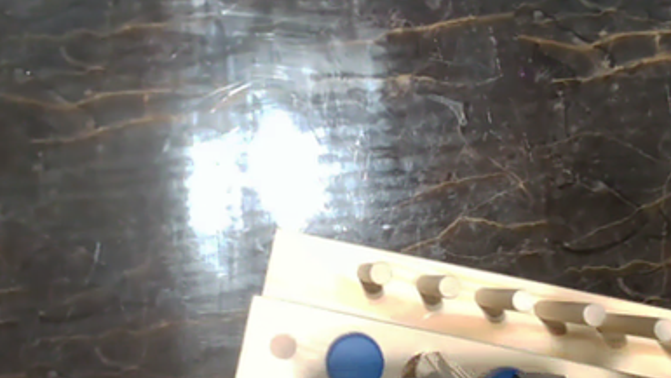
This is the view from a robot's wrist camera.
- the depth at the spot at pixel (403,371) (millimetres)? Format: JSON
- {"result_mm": 296}
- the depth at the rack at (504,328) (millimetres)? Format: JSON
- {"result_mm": 376}
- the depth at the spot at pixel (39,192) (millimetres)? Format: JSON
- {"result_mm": 384}
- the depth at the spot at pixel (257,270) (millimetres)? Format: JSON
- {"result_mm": 384}
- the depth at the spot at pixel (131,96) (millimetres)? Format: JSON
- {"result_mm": 390}
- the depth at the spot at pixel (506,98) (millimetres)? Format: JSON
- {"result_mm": 398}
